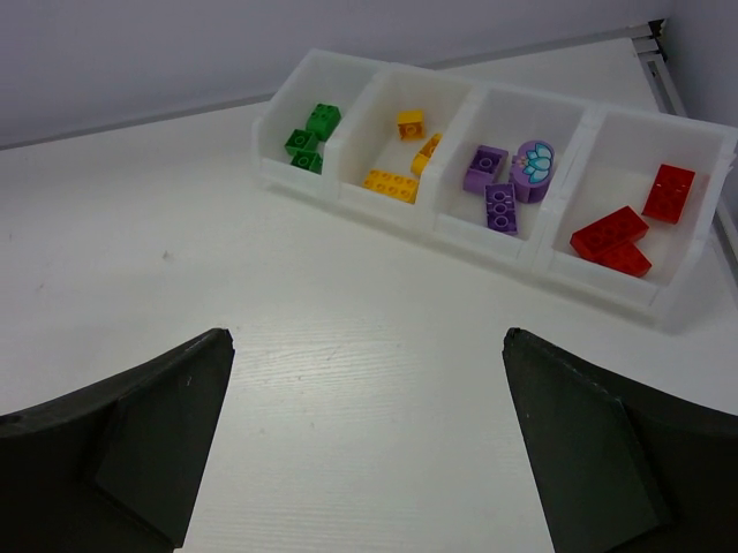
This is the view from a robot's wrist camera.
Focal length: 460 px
(1) How far into the scene is the long translucent white tray @ x=379, y=214, counting from the camera in millimeters? Format: JSON
Solution: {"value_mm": 496}
(2) What's the distance from my viewpoint to pixel x=473, y=187 in millimeters? Format: JSON
Solution: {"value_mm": 504}
(3) Ranking pixel x=27, y=497 and pixel x=650, y=270 by distance from the camera, which comes out farther? Format: JSON
Solution: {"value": "pixel x=650, y=270"}
(4) So how far away from us is pixel x=150, y=72 in this picture in millimeters? Format: JSON
Solution: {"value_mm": 677}
(5) Check whether pixel x=630, y=361 lies at a greater depth than pixel x=70, y=385. Format: JSON
Solution: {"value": false}
(6) Pixel x=468, y=471 is how far from the camera in millimeters? Format: JSON
Solution: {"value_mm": 395}
